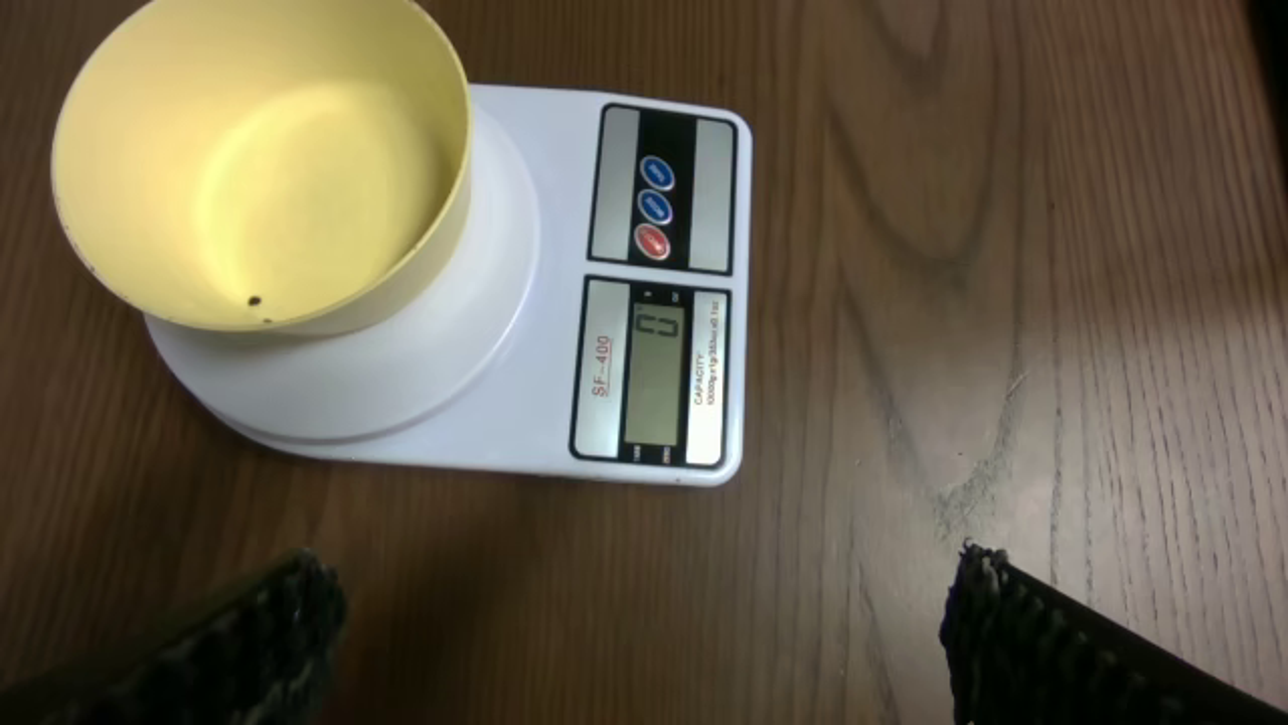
Prompt: Which half of the photo, left or right, would you crop off to keep the part of the yellow bowl at pixel [262, 139]?
Response: Right.

Prompt: Is the part of the yellow bowl at pixel [262, 139] lost if only the left half of the frame is kept?
Response: No.

